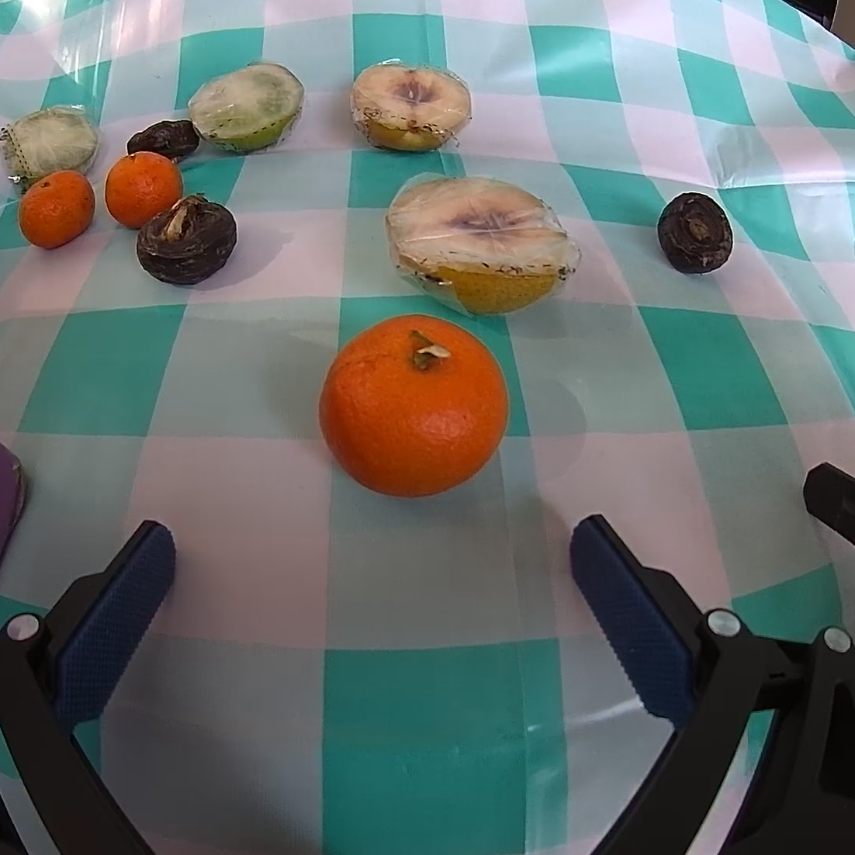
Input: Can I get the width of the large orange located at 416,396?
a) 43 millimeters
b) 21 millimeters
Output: a
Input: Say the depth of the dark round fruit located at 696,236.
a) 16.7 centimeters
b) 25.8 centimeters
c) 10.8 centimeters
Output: a
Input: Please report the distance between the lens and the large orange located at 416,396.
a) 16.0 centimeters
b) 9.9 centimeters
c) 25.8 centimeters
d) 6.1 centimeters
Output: b
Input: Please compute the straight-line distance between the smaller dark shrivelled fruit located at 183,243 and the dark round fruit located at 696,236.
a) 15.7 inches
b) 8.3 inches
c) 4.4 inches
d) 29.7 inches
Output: b
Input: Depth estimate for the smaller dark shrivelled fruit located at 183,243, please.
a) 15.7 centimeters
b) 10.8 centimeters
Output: a
